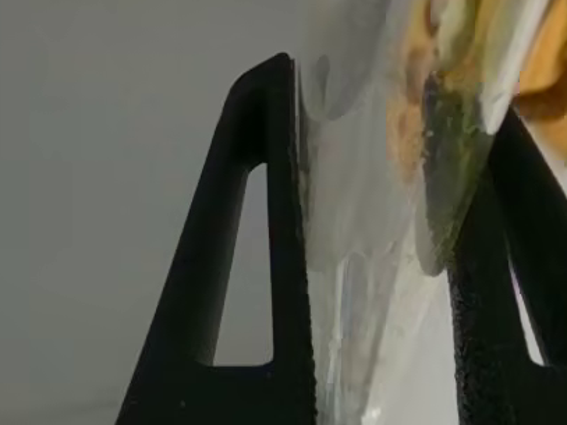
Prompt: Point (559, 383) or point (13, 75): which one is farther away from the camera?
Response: Point (13, 75)

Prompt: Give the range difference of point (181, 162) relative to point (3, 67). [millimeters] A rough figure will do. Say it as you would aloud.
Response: Ninety-six millimetres

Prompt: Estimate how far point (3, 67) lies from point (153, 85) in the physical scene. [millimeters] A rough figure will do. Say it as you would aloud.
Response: Ninety-seven millimetres

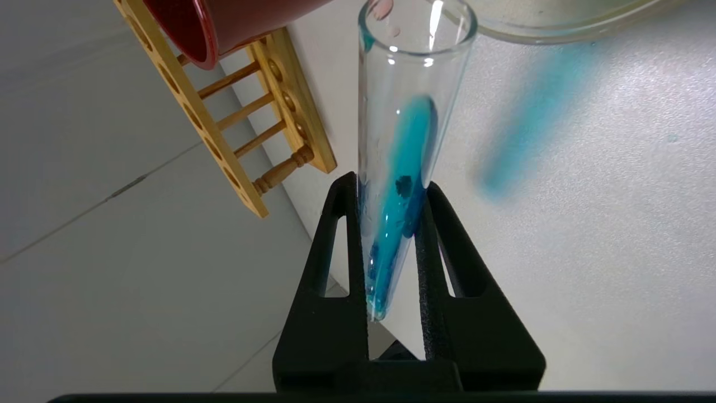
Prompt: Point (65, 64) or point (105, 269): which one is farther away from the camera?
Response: Point (105, 269)

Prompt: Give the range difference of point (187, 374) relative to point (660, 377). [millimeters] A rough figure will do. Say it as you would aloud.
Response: Four hundred forty-seven millimetres

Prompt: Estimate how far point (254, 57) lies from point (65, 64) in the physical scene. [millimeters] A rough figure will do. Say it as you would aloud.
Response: Two hundred thirty-nine millimetres

